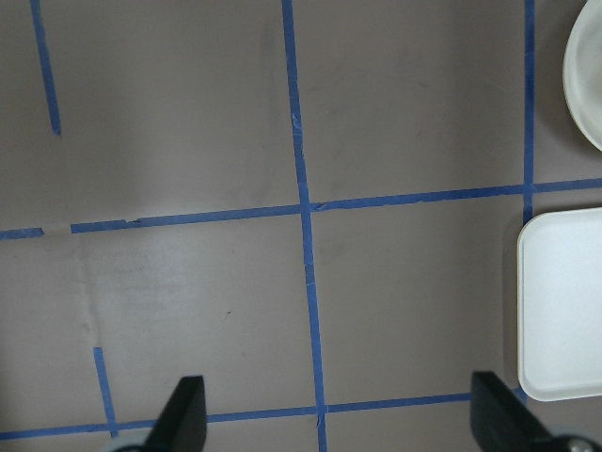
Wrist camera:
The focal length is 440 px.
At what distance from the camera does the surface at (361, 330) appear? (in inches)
19.4in

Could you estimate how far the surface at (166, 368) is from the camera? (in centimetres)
50.1cm

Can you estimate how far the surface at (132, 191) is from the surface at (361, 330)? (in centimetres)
29.2cm

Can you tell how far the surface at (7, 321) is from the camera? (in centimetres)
48.7cm

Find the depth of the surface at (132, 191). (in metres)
0.459m

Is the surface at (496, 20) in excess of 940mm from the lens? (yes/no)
no

